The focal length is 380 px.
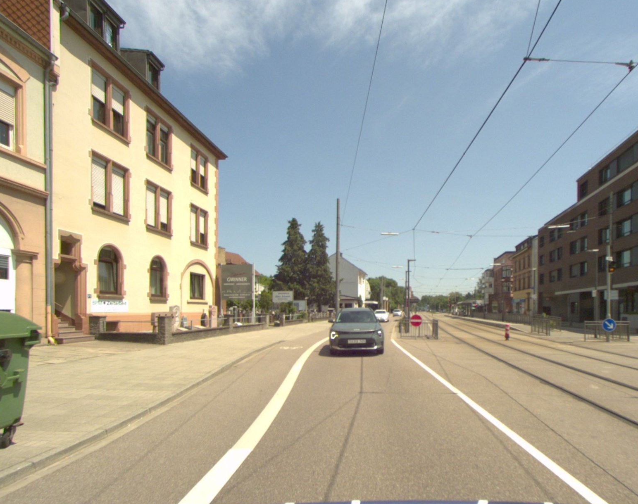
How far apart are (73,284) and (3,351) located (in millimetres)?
12104

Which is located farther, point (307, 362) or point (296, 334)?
point (296, 334)

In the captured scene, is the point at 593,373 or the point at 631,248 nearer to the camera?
the point at 593,373

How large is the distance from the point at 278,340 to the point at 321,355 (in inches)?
247

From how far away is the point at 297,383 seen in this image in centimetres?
823

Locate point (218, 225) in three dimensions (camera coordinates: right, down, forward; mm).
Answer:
(-6265, -1463, 25554)

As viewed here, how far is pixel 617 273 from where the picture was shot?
111ft

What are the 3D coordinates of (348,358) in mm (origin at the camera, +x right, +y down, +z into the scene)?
(1032, 3521, 11905)

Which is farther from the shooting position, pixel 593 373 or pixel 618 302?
pixel 618 302

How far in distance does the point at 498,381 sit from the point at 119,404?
7.44 m

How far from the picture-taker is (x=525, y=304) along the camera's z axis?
64149mm

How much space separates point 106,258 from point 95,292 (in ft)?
6.82

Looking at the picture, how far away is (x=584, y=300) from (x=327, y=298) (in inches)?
1419

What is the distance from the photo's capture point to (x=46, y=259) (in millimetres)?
13196

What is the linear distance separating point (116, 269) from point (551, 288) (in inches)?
2167

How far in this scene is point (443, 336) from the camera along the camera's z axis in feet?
66.1

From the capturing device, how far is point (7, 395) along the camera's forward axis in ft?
13.0

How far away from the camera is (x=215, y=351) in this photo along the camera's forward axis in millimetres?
13542

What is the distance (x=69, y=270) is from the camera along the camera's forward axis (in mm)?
14506

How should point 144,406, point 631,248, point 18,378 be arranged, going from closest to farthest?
point 18,378, point 144,406, point 631,248

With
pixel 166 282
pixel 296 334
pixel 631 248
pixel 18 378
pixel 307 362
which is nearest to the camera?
pixel 18 378

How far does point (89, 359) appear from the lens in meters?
11.1

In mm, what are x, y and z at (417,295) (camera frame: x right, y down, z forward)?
(12530, 5580, 46070)
